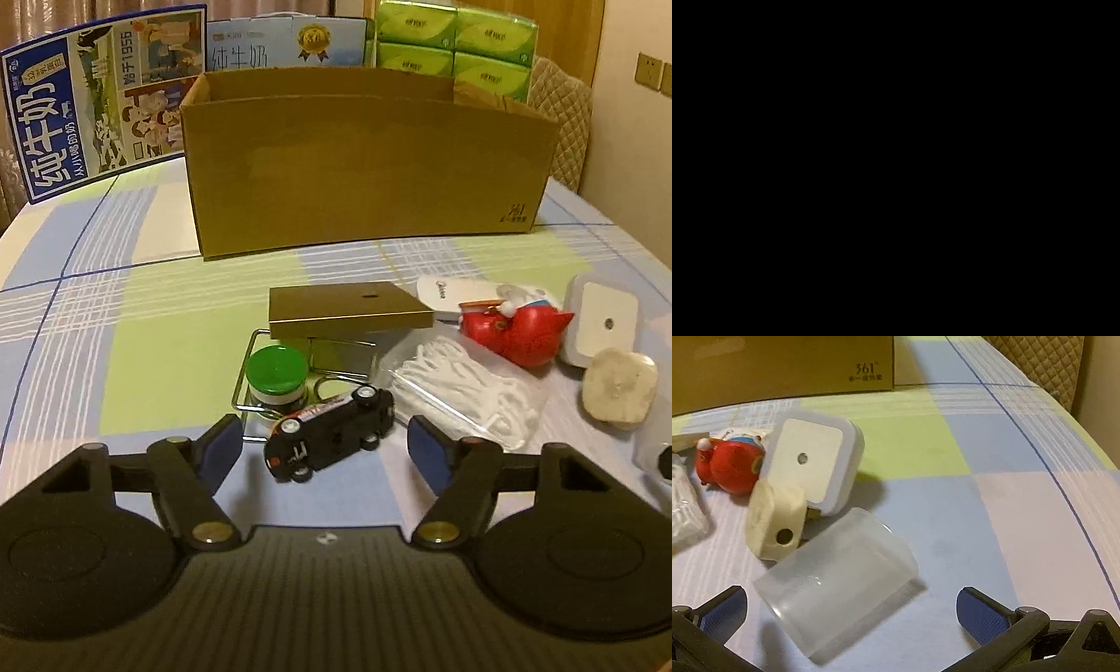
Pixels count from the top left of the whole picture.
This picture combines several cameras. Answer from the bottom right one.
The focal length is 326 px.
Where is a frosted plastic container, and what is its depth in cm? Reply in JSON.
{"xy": [839, 585], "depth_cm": 16.0}
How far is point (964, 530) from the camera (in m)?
0.20
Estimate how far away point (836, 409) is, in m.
0.33
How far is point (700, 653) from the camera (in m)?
0.07
